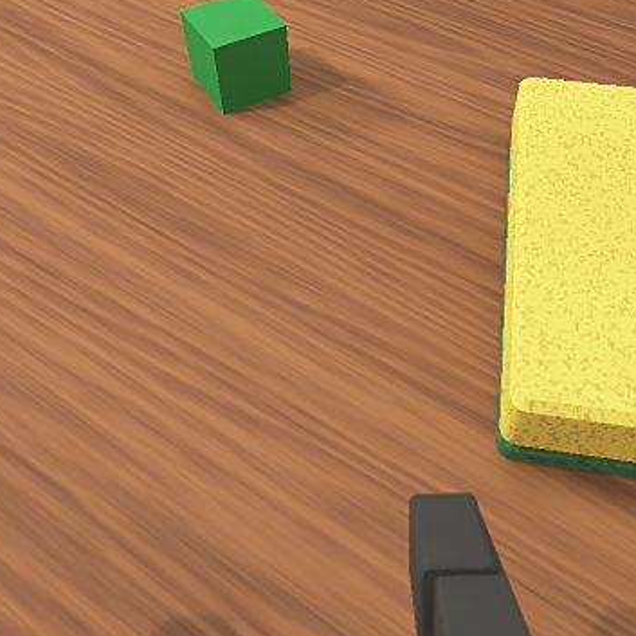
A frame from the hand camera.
How far forward is the block at <236, 51>, measured from the fingertips along where the gripper points? Use a full sentence. -> For the fingertips to be even with the block at <236, 51>, the arm must advance 137 mm.
